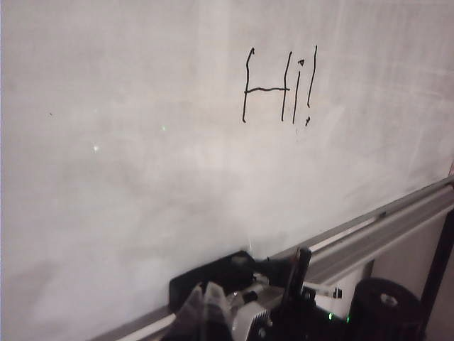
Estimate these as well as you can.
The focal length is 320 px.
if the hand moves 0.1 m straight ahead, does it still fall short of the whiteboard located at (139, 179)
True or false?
true

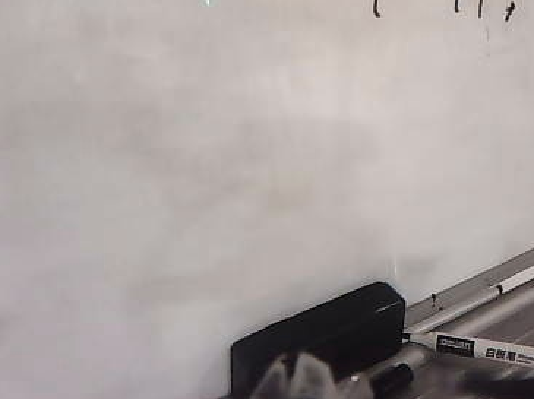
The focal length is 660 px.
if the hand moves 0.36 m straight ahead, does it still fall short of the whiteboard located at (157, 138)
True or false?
false

